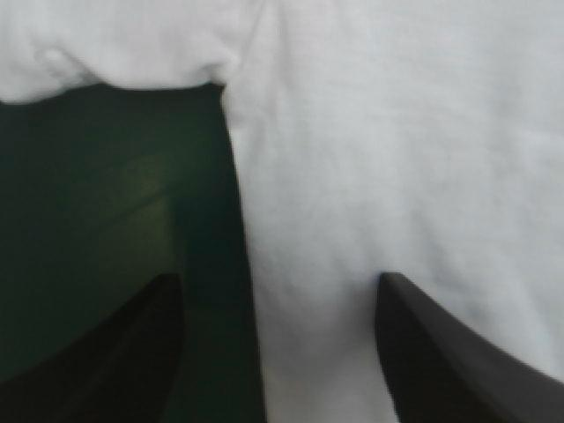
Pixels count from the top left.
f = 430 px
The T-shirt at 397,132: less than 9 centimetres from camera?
nope
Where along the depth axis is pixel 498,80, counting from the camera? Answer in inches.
Somewhere near 4.4 inches.
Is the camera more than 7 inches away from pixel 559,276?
nope
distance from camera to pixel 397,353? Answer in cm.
Depth: 10.3 centimetres.
